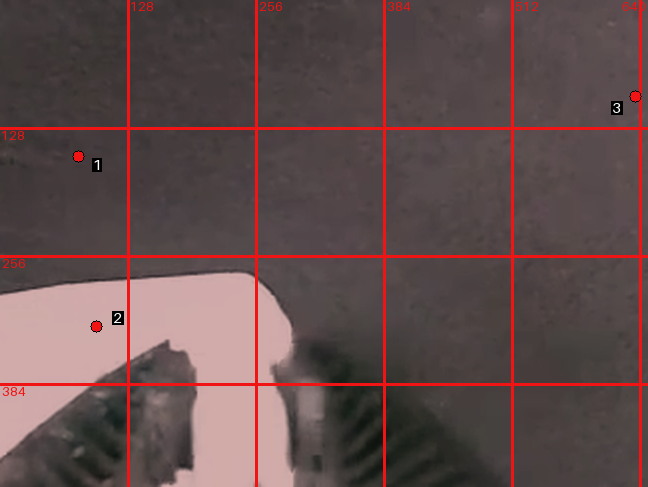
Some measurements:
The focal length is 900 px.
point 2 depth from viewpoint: 0.138 meters.
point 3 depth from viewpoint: 0.145 meters.
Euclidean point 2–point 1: 0.026 meters.
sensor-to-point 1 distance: 0.131 meters.
